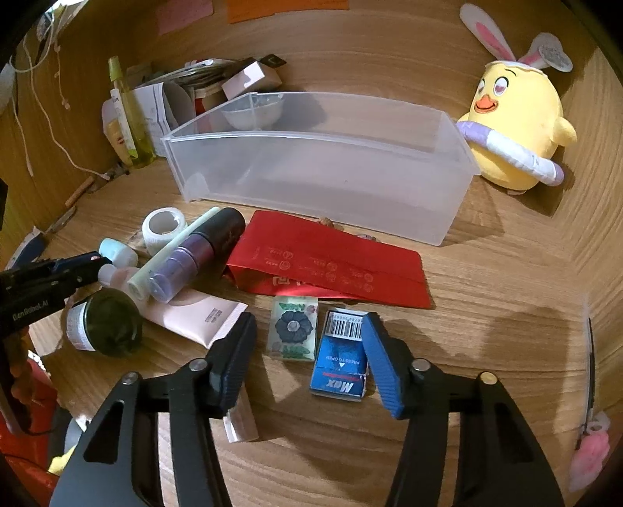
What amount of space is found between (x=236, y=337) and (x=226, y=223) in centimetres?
9.6

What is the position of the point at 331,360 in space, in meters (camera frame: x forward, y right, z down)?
(0.114, 0.012, 0.051)

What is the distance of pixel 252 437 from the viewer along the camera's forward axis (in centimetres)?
8.5

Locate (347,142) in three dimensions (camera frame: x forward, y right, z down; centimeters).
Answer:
(13.2, 2.5, -7.0)

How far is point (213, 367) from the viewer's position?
73 mm

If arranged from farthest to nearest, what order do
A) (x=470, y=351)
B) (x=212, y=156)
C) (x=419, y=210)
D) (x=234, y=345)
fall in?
(x=212, y=156) > (x=419, y=210) > (x=470, y=351) > (x=234, y=345)

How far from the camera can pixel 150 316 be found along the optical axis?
11.8 centimetres

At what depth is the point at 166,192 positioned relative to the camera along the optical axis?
0.831ft

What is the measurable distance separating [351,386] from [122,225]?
0.283 m

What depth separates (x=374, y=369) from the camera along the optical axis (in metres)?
0.090

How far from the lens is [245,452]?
0.088 meters

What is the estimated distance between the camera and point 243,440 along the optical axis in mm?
83

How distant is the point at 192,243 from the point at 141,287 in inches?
1.65

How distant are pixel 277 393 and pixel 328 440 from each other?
0.036 meters

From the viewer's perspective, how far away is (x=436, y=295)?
5.58 inches

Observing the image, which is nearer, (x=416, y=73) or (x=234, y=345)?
(x=234, y=345)

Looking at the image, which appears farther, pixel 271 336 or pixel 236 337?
pixel 271 336

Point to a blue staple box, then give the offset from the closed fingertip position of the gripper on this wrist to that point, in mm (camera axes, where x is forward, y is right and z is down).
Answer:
(340, 366), offset (-18, 16, 17)

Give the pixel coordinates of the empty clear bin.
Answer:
[323, 163]
